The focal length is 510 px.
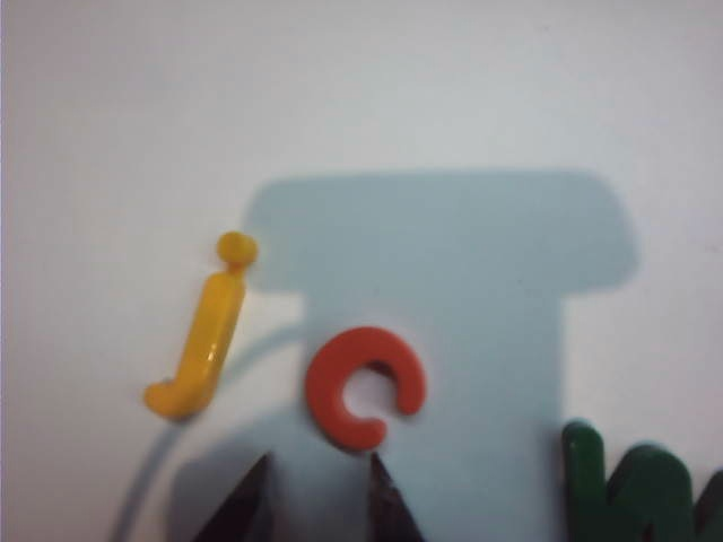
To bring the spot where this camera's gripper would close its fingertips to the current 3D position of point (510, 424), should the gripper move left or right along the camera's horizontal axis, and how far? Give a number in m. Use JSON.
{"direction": "right", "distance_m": 0.034}

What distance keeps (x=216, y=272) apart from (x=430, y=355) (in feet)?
0.14

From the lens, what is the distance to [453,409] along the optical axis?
91mm

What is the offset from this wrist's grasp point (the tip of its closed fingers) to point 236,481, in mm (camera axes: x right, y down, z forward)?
(-16, 3, 1)

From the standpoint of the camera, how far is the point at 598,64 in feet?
0.30

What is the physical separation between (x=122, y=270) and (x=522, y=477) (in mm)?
84

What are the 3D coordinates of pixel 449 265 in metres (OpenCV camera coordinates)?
(0.015, -0.001, 0.094)

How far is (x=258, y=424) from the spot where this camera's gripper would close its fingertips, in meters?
0.01

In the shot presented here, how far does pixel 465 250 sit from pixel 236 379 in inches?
1.95

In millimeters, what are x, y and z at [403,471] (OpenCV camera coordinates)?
(6, 36, 92)

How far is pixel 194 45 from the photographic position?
4.10 inches

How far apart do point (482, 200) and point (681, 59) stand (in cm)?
4.2

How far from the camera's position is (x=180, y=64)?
104 mm

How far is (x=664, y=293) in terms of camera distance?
0.09 m

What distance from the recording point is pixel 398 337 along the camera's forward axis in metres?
0.09

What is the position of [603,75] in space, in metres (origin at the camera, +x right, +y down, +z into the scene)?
(0.042, -0.035, 0.092)

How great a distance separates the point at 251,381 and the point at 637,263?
0.238ft

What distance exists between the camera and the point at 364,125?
98mm

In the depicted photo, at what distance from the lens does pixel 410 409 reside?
90mm

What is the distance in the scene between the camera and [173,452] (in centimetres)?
9.9

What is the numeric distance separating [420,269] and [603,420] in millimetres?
40
